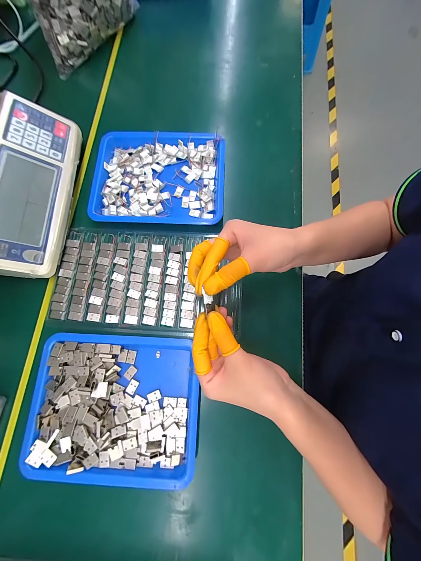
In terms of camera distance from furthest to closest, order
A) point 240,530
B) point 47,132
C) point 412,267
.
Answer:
point 47,132 → point 240,530 → point 412,267

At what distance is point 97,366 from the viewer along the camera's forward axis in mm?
305

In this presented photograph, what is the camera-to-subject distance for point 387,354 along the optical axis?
8.32 inches

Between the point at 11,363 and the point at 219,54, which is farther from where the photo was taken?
the point at 219,54

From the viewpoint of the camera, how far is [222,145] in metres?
0.39

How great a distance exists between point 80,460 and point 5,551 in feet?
0.47

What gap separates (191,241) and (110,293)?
0.15 m

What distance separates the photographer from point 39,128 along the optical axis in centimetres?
34.9

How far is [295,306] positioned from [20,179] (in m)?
0.45

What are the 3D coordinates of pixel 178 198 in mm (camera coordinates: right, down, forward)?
(-55, -142, 380)

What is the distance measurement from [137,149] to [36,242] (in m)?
0.23

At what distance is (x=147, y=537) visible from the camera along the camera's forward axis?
29.4 centimetres

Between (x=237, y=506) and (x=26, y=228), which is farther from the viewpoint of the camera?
(x=26, y=228)

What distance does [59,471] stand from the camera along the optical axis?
271mm

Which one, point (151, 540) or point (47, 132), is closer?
point (151, 540)

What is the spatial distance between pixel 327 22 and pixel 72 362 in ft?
7.76

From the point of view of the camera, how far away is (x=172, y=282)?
0.34m

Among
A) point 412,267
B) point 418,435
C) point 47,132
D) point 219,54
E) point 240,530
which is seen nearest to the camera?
point 418,435

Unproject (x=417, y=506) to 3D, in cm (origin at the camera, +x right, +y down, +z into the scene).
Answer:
(16.0, 17.5, 17.0)

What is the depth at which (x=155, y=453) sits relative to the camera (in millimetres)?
277

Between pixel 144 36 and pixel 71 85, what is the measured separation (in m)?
0.22

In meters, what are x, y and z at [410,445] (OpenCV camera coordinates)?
(0.166, 0.137, 0.184)

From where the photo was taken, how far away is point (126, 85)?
0.54m
